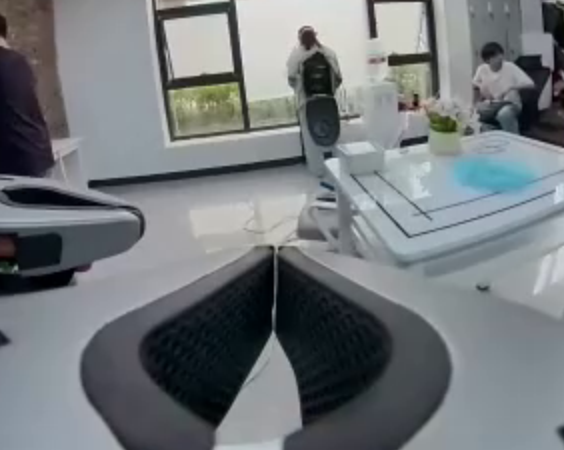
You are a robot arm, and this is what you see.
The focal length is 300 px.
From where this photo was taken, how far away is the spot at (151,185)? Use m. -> 3.3 m.
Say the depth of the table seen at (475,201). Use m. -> 0.7 m.
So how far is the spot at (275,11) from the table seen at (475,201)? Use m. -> 3.2 m.
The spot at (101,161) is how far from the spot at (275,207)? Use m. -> 2.2 m.
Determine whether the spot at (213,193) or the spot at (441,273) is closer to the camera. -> The spot at (441,273).
